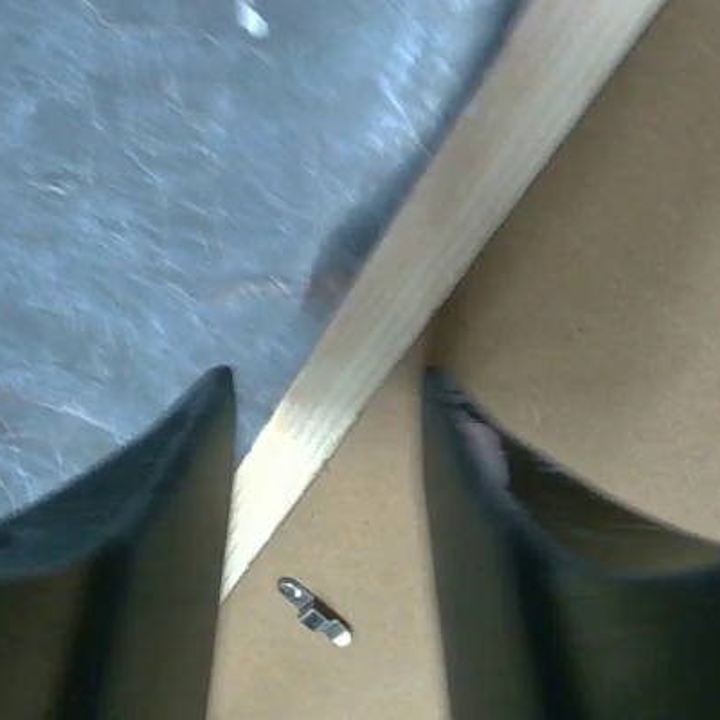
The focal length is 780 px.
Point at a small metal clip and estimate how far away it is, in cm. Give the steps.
Location: (317, 620)
Edges: (278, 583), (346, 644)
Apparent size = sqrt((346 - 278)^2 + (644 - 583)^2) = 91 px
Physical size ≈ 2.6 cm
Depth = focal length * physical size / apparent size = 780 * 2.6 / 91 = 22.3 cm
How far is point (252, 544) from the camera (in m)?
0.205
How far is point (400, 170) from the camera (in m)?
0.147
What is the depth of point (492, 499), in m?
0.086
